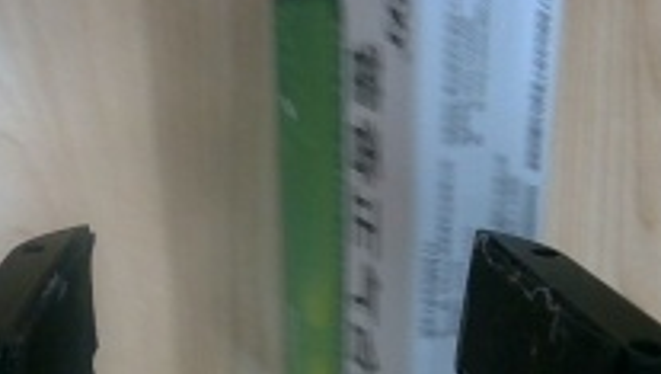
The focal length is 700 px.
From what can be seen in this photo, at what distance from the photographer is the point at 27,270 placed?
8.2 cm

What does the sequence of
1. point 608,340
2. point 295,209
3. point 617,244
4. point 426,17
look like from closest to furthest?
point 608,340 → point 426,17 → point 295,209 → point 617,244

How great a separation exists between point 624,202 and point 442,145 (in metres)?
0.16

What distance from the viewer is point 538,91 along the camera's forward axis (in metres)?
0.14

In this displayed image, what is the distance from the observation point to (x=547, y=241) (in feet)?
0.88

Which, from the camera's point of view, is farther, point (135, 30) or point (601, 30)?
point (601, 30)

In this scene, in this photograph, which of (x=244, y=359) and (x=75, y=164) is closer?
(x=75, y=164)

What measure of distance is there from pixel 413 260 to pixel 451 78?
36 millimetres

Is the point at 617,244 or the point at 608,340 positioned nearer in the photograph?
the point at 608,340

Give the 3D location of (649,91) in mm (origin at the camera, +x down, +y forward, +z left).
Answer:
(-32, 267, -109)

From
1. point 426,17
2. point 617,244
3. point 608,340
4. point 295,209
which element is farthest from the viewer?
point 617,244

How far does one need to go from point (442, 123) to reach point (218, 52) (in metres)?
0.10

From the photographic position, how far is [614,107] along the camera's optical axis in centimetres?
26.3

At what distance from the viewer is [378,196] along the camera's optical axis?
155 mm

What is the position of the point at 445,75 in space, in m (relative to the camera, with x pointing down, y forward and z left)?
(-0.020, 0.135, -0.020)

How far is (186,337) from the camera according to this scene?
227mm

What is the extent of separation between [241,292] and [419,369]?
9.7 centimetres

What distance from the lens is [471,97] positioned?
137 millimetres

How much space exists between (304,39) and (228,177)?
5.3 cm

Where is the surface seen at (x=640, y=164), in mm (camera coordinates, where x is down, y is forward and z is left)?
(-7, 273, -109)

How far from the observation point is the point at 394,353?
0.15 meters

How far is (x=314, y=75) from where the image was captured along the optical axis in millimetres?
185

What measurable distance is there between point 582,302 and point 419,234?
5.9 centimetres
